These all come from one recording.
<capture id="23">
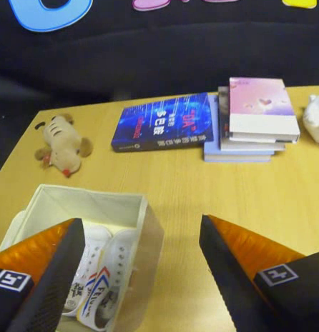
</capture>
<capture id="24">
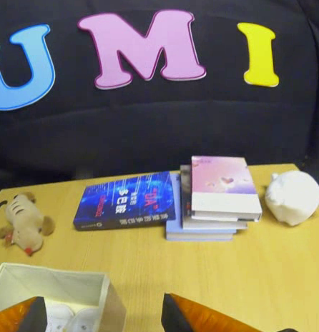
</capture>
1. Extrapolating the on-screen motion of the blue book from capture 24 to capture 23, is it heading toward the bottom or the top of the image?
the top
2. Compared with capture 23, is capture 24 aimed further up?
yes
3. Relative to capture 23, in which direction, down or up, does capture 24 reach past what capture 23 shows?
up
